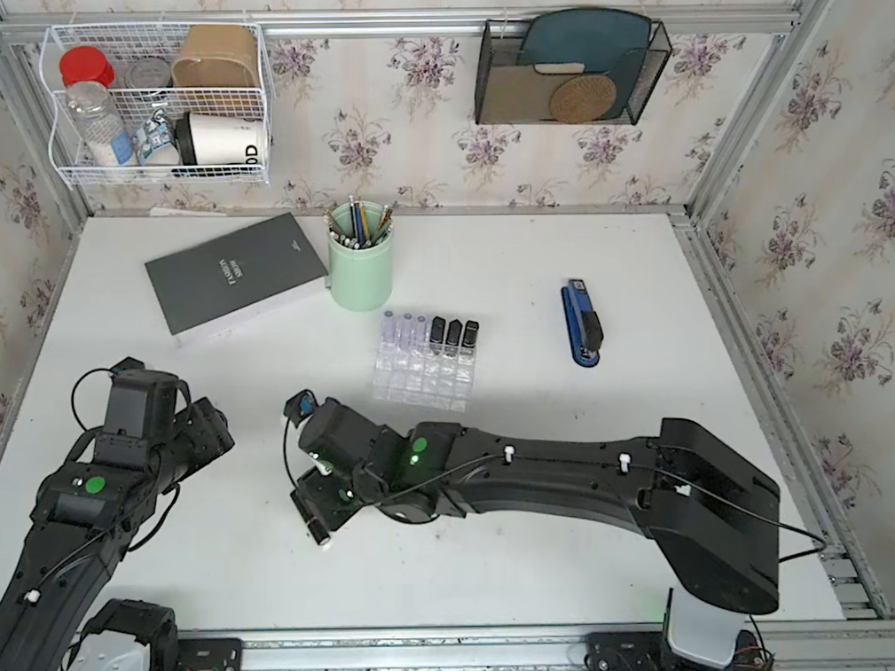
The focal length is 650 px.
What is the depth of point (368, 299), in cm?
108.9
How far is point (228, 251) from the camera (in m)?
1.128
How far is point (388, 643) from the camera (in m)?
0.778
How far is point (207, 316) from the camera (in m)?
1.023
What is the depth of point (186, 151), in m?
0.929
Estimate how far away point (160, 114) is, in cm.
95.1
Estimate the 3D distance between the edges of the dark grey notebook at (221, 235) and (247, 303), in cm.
14.8
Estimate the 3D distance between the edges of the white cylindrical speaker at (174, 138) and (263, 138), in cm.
12.6
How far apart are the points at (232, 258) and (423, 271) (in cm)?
32.8
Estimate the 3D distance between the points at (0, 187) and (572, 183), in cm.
99.4
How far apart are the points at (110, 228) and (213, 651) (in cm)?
77.1
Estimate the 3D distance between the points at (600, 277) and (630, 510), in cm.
69.9
